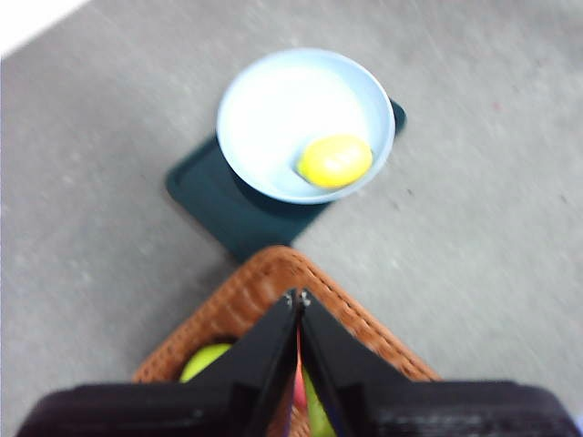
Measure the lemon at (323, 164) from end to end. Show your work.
Actual size: about 8.2 cm
Edges: (297, 171), (370, 152)
Size in pixels = sqrt((370 - 297)^2 + (171 - 152)^2) = 75 px
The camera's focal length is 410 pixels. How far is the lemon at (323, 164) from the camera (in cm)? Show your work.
Depth = focal length * actual size / size in pixels = 410 * 8.2 / 75 = 44.8 cm
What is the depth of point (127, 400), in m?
0.054
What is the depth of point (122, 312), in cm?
44.2
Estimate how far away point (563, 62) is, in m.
0.532
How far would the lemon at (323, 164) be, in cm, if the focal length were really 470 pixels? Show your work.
Depth = focal length * actual size / size in pixels = 470 * 8.2 / 75 = 51.4 cm
